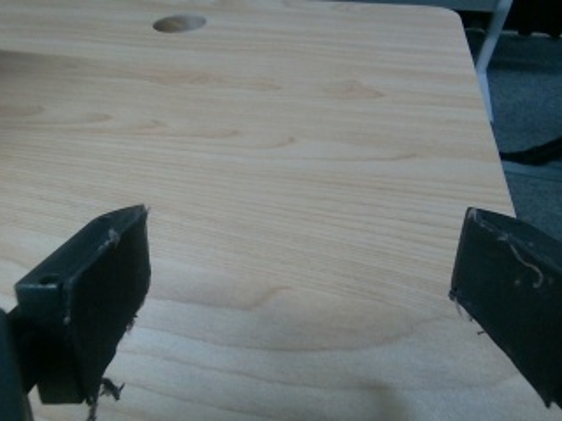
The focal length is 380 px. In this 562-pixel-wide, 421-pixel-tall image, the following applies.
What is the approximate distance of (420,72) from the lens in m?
0.276

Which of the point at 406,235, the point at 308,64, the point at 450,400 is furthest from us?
the point at 308,64

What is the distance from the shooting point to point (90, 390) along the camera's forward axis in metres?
0.067

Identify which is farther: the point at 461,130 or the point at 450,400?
the point at 461,130

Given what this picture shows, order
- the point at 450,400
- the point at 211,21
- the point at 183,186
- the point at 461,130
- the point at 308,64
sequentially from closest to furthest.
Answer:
1. the point at 450,400
2. the point at 183,186
3. the point at 461,130
4. the point at 308,64
5. the point at 211,21

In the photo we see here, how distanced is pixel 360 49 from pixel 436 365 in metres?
0.252

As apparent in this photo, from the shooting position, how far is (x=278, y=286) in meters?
0.147

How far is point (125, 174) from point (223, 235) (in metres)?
0.070

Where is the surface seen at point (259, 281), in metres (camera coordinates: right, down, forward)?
(-0.009, 0.028, 0.149)

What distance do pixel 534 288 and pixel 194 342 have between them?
0.101m

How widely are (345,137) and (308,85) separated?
0.065 meters

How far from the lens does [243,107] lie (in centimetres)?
24.2

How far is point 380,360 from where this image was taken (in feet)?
0.417

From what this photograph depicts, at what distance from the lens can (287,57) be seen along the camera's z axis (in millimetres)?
296

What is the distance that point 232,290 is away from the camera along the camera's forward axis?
0.145 metres

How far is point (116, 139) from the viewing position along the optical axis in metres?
0.218

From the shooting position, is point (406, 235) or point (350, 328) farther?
point (406, 235)

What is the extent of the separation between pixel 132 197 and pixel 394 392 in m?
0.139

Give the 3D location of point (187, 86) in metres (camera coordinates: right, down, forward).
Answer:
(-0.066, -0.086, 0.263)

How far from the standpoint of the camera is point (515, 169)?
1.151 meters

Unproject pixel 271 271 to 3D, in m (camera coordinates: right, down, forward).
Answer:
(-0.004, 0.024, 0.152)

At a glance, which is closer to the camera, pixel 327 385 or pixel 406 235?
pixel 327 385

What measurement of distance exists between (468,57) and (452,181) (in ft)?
0.513
